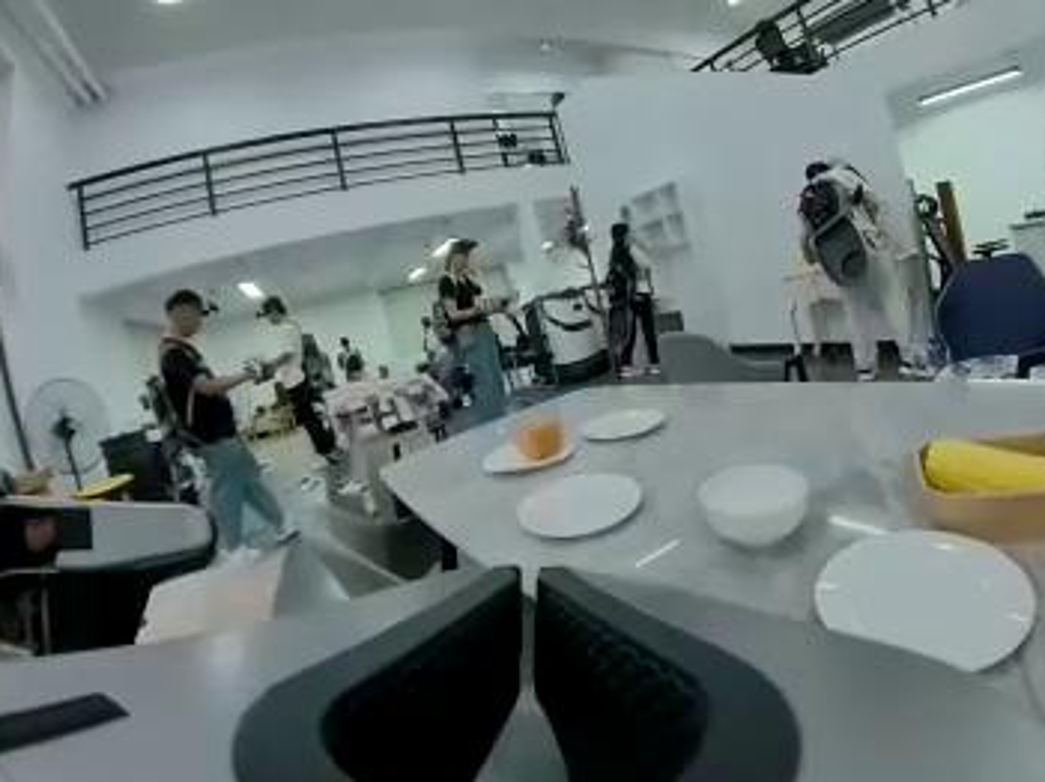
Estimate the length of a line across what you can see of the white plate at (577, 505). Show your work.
Physical size ≈ 15.4 cm
Edges: (518, 518), (644, 493)
Size in pixels = √((644 - 518)² + (518 - 493)²) = 128 px
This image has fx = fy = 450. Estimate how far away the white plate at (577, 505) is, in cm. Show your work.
Distance from the camera = focal length · physical size / size in pixels = 450 · 15.4 / 128 = 54.1 cm
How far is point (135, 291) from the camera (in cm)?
389.0
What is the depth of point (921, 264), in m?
2.608
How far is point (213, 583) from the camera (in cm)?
186.1
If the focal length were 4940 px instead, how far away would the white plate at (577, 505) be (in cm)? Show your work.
Distance from the camera = focal length · physical size / size in pixels = 4940 · 15.4 / 128 = 594.3 cm
